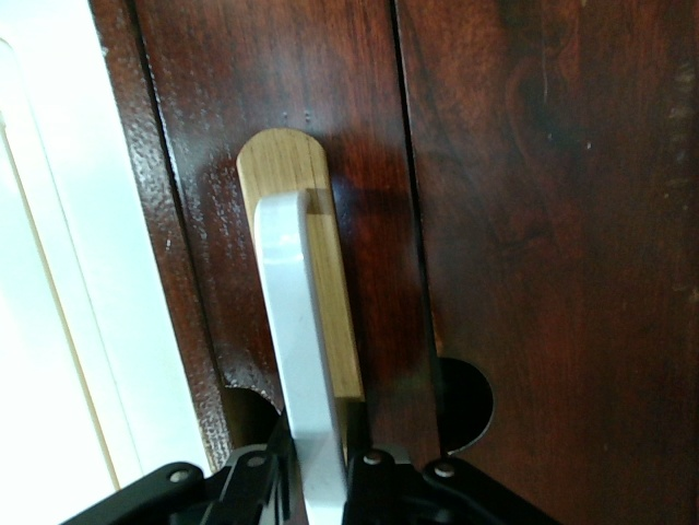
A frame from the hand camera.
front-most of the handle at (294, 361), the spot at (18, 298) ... the handle at (294, 361)
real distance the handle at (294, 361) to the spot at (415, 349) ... 54mm
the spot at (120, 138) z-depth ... 145mm
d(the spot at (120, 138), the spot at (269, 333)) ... 86mm
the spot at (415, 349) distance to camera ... 160mm
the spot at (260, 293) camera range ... 157mm
